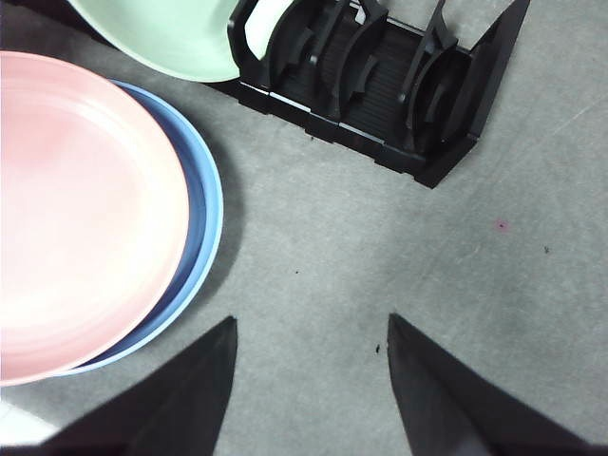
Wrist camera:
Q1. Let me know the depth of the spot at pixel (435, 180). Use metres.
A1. 0.316

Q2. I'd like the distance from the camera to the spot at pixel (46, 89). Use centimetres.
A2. 29.0

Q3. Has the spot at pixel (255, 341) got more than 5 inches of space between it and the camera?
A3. yes

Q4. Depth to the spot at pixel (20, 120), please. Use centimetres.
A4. 29.9

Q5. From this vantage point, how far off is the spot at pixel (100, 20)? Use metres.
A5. 0.245

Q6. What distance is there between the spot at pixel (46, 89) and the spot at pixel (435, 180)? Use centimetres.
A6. 27.8

